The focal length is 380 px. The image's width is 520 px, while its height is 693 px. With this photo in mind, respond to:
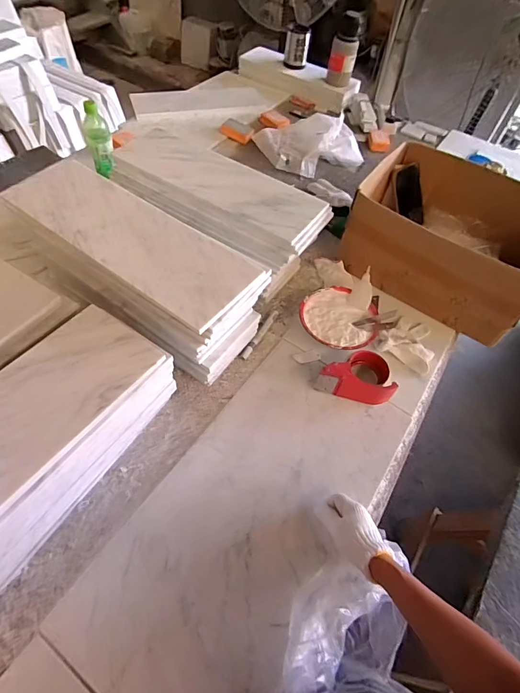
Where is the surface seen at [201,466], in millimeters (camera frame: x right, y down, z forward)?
(-99, 205, 655)

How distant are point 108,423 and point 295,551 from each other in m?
0.347

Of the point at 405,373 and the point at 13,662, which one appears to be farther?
the point at 405,373

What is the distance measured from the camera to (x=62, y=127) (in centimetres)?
193.7

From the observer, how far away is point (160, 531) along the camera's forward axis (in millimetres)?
599

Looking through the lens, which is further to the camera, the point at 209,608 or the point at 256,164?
the point at 256,164

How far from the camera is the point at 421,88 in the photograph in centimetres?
174.5

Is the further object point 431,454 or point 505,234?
point 431,454

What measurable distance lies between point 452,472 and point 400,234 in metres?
1.150

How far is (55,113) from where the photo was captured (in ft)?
6.250

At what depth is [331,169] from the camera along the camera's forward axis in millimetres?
1210

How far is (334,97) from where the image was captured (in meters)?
1.398

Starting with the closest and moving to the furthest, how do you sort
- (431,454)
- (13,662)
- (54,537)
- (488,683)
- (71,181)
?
(488,683) < (13,662) < (54,537) < (71,181) < (431,454)

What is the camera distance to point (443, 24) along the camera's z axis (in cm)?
157.1

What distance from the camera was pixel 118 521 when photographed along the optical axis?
0.607 metres

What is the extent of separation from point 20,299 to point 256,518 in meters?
0.503

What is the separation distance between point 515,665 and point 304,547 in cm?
29.6

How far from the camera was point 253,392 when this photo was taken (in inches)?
29.12

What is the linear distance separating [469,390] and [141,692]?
1545 mm

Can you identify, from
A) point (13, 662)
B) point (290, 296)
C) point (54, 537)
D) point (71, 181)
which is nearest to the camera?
point (13, 662)

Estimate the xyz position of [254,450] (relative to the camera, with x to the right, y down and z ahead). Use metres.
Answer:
(-0.010, 0.181, 0.671)

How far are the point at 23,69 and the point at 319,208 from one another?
181.3 centimetres

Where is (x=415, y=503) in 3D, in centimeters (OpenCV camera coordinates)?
(59.9, 60.2, 147.6)
